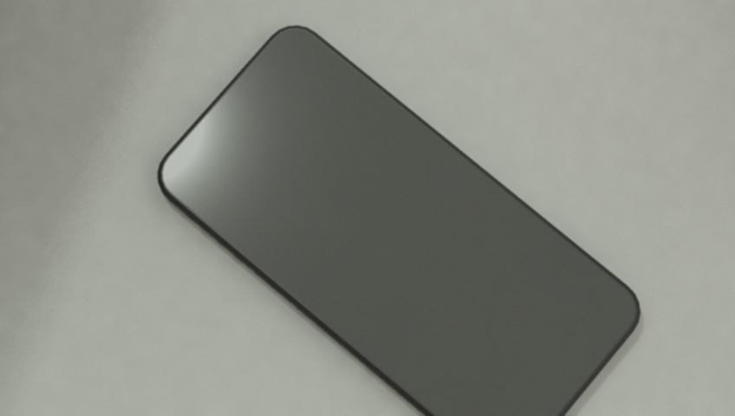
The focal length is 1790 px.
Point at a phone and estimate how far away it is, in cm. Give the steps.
Position in the image: (395, 238)
Endpoints: (216, 97), (580, 395)
Span in the image = √((580 − 216)² + (395 − 97)²) = 470 px
True span ≈ 14.5 cm
Distance = focal length × true span ÷ span in the image = 1790 × 14.5 ÷ 470 = 55.2 cm
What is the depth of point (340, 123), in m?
0.559
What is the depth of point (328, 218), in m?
0.553
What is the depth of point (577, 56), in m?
0.572
